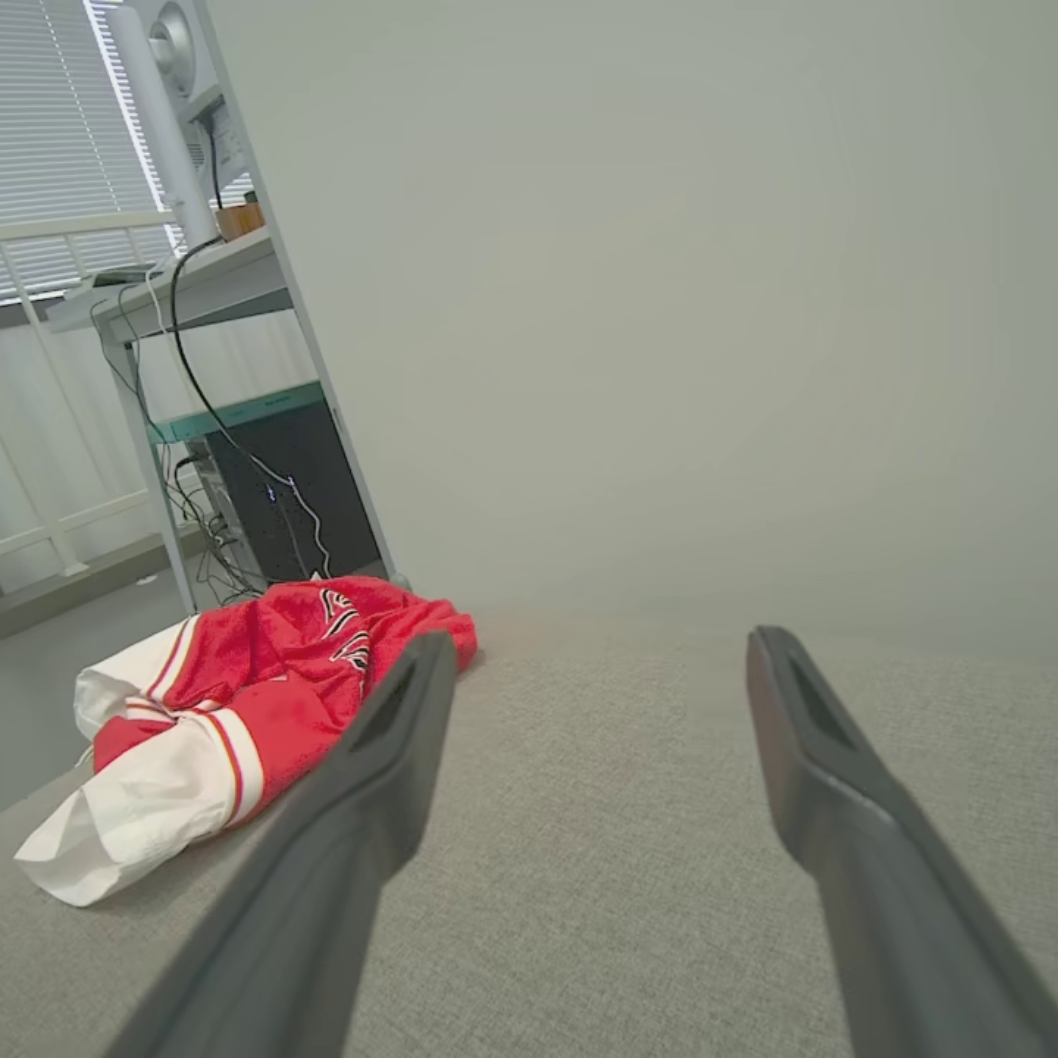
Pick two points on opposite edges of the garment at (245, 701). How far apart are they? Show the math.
Real size: about 25.0 cm
Endpoints: (63, 802), (432, 599)
Size in pixels = sqrt((432 - 63)^2 + (802 - 599)^2) = 421 px
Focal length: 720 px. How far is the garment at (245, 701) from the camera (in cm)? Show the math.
Depth = focal length * real size / size in pixels = 720 * 25.0 / 421 = 42.8 cm
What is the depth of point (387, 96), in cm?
77.7
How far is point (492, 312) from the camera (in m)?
0.82
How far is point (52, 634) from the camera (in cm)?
201.0
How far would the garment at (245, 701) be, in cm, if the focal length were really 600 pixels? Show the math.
Depth = focal length * real size / size in pixels = 600 * 25.0 / 421 = 35.6 cm
